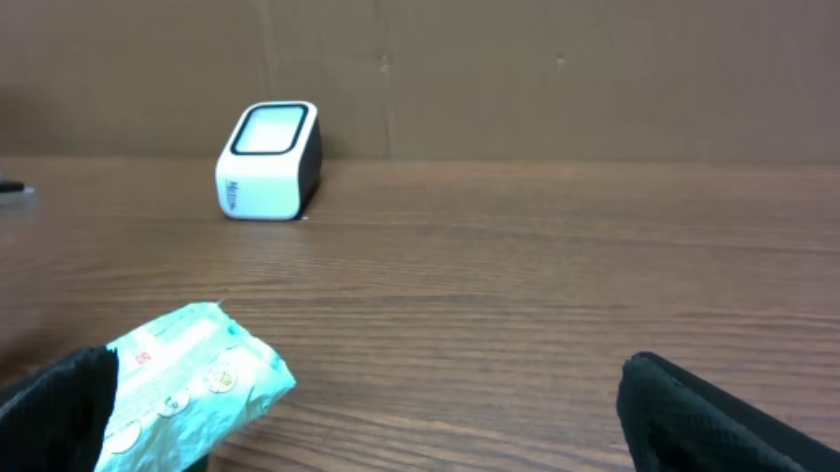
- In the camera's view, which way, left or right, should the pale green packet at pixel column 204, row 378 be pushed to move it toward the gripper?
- Right.
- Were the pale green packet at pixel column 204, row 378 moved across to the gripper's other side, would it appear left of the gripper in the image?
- No.
